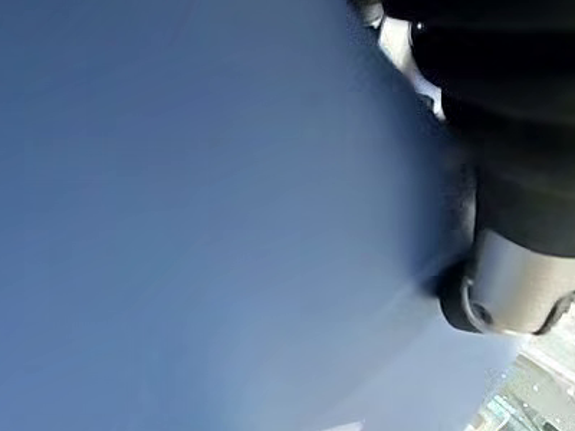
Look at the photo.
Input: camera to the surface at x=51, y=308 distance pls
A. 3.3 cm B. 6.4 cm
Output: B
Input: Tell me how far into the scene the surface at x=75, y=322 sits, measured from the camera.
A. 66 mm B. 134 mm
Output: A
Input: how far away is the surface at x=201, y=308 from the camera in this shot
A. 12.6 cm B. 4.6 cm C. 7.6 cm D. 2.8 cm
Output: C
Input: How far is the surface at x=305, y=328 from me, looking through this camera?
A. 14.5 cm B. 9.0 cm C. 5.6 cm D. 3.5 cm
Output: B
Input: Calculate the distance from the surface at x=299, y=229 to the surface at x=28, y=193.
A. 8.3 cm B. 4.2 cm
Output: B
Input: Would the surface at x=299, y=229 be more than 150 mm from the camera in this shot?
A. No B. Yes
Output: A
